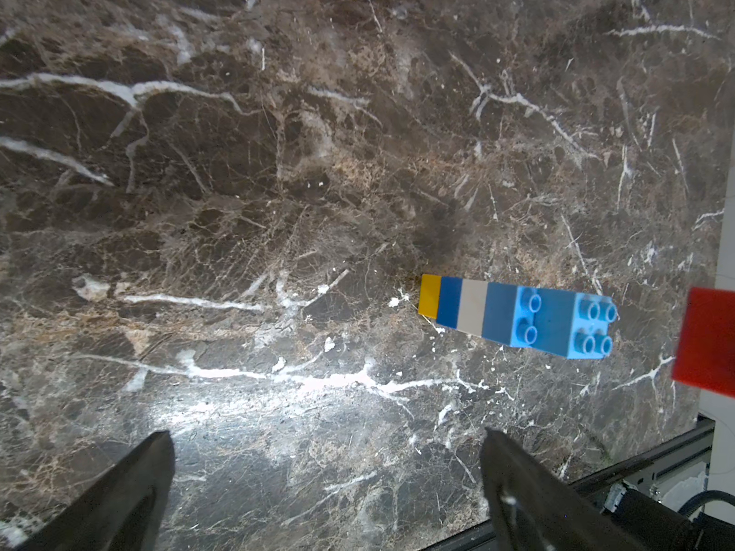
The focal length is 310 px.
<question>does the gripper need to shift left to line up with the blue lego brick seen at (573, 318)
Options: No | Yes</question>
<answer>No</answer>
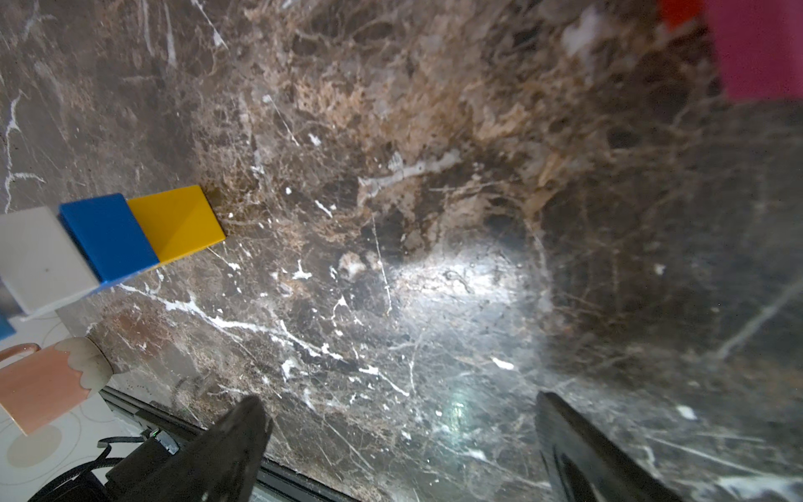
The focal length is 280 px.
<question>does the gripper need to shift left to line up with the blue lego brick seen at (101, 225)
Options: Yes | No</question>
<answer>Yes</answer>
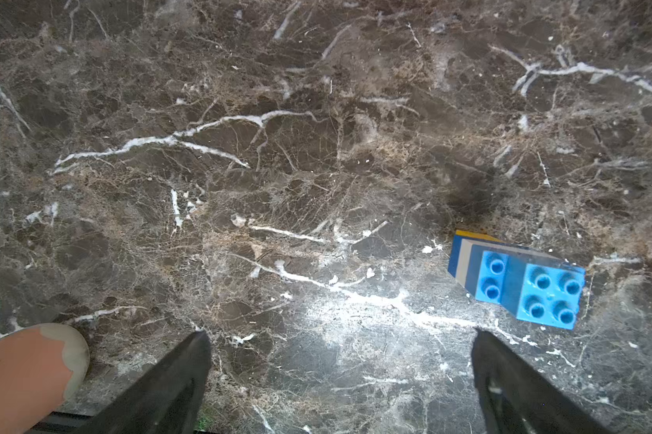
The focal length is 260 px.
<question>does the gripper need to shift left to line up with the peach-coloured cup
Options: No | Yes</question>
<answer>Yes</answer>
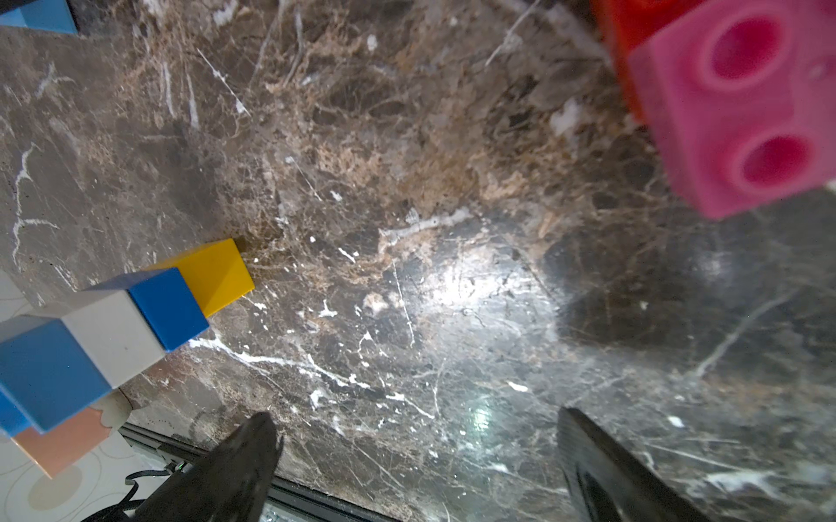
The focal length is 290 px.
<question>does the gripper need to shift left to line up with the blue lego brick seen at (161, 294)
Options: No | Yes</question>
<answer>Yes</answer>
